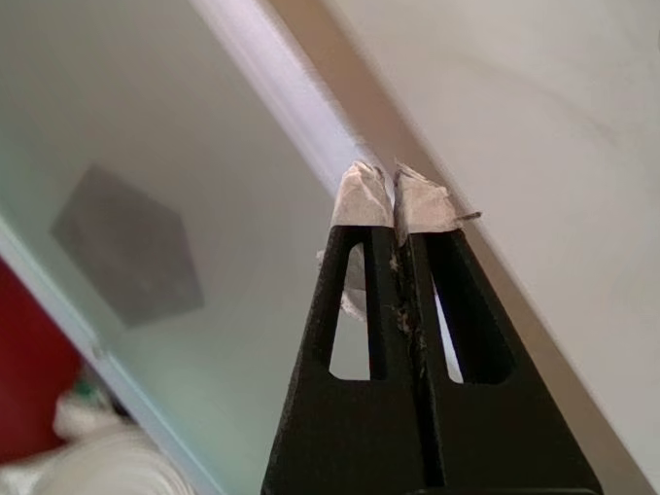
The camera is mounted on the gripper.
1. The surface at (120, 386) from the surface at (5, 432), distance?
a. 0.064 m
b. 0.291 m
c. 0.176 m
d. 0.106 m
c
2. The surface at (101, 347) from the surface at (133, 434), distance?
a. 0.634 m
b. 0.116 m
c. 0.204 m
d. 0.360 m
b
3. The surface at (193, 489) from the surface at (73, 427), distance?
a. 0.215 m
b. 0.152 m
b
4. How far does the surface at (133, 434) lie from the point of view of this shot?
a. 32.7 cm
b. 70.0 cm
b
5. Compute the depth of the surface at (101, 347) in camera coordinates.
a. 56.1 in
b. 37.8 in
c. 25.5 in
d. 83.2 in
c
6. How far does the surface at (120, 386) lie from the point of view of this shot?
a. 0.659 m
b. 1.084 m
a
